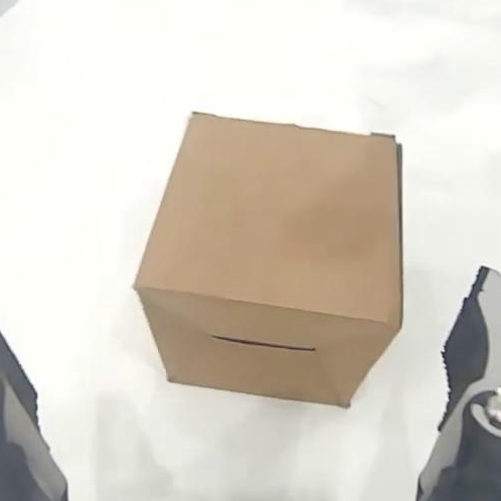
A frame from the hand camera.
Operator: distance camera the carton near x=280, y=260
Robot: 15.0 centimeters
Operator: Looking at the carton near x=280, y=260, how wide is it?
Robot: 8.1 centimeters
